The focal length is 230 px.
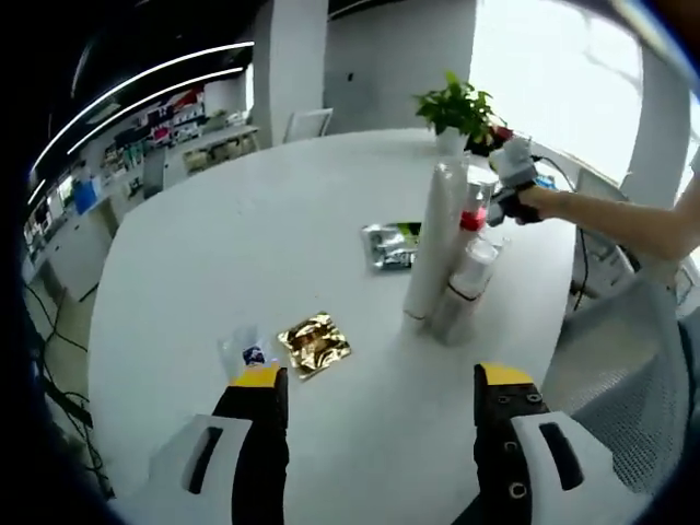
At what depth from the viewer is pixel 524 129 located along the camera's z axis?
5.020 ft

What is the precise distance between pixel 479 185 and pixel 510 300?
0.625 ft

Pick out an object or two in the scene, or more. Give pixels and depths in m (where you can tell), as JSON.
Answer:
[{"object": "crumpled gold sachet", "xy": [314, 345], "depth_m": 0.230}, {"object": "potted plant", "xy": [456, 112], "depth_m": 0.719}, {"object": "shorter pale bottle", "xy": [464, 289], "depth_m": 0.180}, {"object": "red-capped bottle", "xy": [474, 219], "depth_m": 0.188}, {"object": "tall white tube", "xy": [434, 241], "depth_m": 0.160}, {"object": "small clear sachet", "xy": [244, 351]}]

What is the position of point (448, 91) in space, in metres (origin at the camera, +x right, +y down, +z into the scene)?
(0.329, -0.763, 0.739)

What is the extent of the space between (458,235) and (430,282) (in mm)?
46

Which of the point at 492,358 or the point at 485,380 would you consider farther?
the point at 492,358

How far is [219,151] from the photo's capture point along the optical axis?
274.1 cm

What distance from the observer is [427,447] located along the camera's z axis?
0.15m

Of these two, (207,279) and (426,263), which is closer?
(426,263)

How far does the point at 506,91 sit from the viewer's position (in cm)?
141.8

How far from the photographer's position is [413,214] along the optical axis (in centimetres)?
43.8

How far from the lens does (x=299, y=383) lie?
0.20 metres

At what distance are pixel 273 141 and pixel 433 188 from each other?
103.96 inches

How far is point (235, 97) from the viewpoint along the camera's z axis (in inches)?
133.55

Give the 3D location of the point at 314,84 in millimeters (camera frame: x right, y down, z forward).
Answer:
(-653, -2081, 1944)

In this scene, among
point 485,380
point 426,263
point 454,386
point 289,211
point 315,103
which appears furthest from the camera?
point 315,103

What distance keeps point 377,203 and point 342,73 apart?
9.679 feet

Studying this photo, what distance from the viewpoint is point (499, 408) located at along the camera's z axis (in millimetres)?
68
